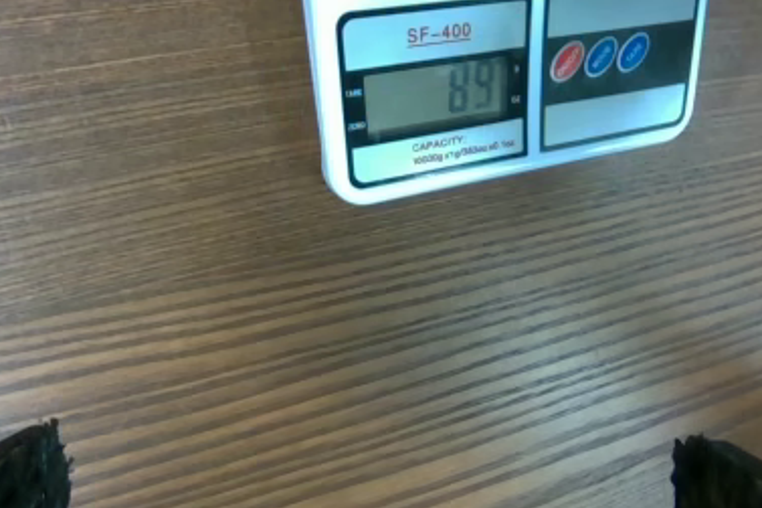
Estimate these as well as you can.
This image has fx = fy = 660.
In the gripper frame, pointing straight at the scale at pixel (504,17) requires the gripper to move up.
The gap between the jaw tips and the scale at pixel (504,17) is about 16.2 cm.
